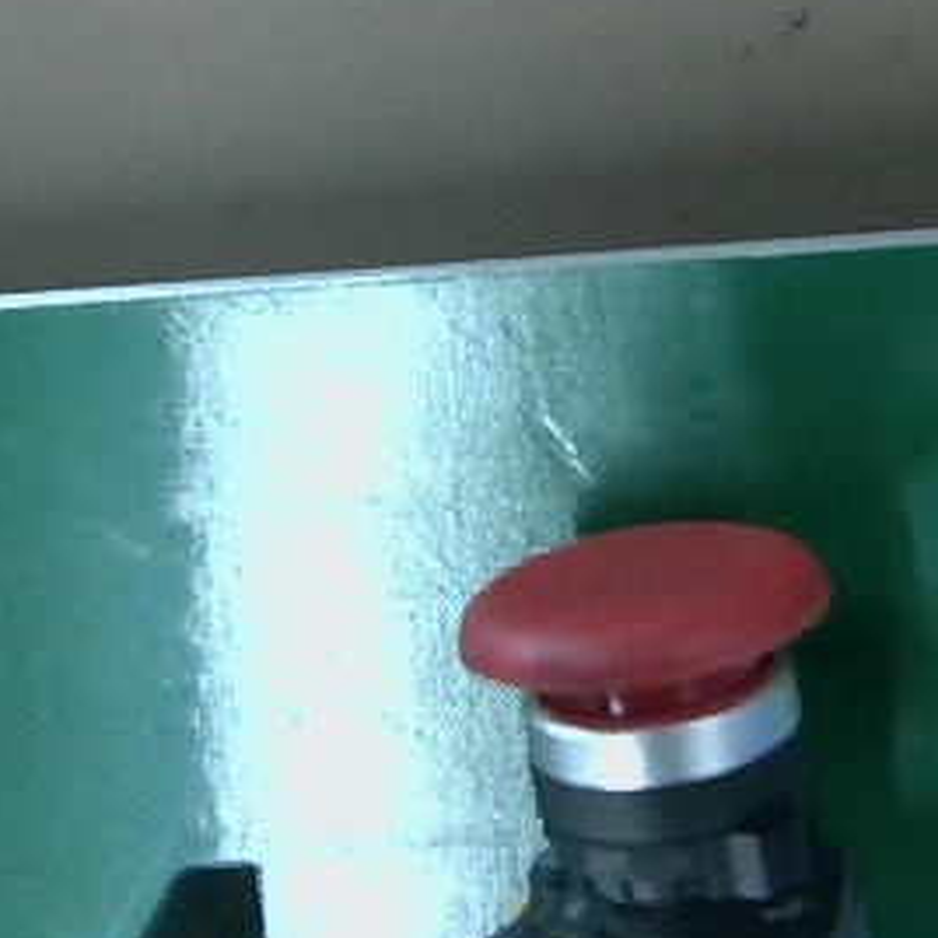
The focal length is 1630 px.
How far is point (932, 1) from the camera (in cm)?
24.5
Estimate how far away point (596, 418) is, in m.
0.191
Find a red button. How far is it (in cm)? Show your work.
Location: (670, 614)
Edge pixels: (459, 639), (825, 606)
Apparent size = √((825 - 459)² + (639 - 606)²) = 367 px
True size ≈ 4.0 cm
Distance = focal length · true size / apparent size = 1630 · 4.0 / 367 = 17.8 cm
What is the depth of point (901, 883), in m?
0.188
